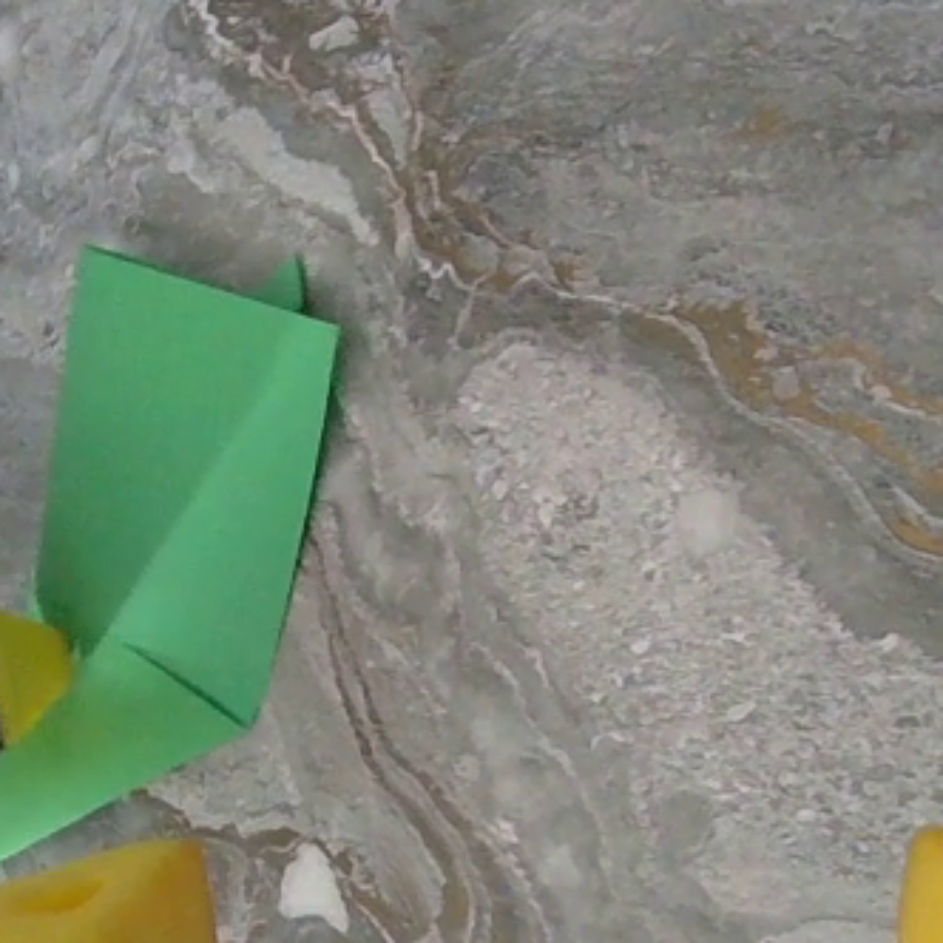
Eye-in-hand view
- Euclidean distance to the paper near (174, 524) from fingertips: 213 millimetres.
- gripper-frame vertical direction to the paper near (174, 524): Down.
